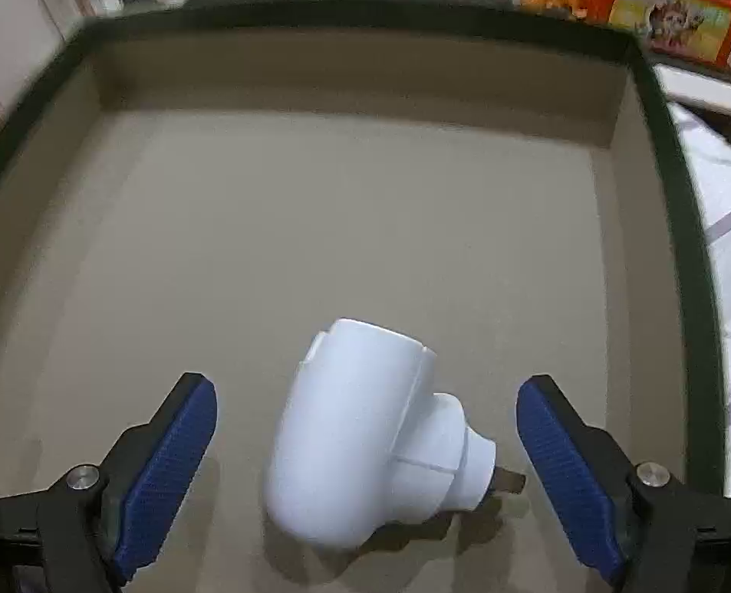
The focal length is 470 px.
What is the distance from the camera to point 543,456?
97 mm

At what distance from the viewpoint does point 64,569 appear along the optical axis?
5.1cm

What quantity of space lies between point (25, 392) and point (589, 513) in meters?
0.205

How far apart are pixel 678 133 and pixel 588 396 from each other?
0.095 meters

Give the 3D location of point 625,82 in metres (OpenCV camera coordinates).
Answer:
(0.115, -0.091, 0.169)

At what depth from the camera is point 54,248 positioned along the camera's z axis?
0.192 m

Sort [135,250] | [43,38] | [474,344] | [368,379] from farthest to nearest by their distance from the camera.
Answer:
[43,38] → [135,250] → [474,344] → [368,379]

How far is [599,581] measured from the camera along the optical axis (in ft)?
0.394

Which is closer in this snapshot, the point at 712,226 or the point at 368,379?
the point at 368,379

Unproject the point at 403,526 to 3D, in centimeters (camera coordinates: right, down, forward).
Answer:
(1.2, 7.2, 13.5)

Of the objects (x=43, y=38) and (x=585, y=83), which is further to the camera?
(x=43, y=38)

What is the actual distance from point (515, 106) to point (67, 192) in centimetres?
22.7

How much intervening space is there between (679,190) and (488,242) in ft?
0.248

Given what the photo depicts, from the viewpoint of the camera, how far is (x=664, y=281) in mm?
132

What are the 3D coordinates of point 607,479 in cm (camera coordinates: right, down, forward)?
(4.3, 3.4, 7.3)

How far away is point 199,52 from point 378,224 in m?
0.129

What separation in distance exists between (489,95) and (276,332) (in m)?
0.139

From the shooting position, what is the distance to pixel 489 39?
0.175 metres

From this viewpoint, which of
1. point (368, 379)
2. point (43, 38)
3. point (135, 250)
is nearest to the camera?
point (368, 379)

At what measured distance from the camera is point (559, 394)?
100 millimetres

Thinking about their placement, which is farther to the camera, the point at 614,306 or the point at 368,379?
the point at 614,306

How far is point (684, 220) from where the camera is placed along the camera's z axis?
0.398ft

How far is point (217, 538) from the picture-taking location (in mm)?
136
